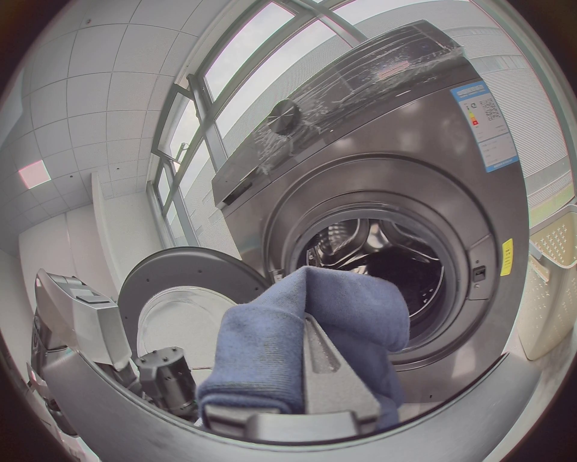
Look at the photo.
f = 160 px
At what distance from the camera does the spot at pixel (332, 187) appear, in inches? 8.9 in from the camera.
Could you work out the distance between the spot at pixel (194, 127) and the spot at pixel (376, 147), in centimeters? Straight line: 220.3 cm.
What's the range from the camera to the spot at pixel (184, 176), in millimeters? Around 2031 mm.
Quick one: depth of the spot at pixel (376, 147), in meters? It's about 0.170 m away.
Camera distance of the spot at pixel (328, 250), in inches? It's roughly 23.4 in from the lens.
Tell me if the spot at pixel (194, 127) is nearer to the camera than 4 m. yes
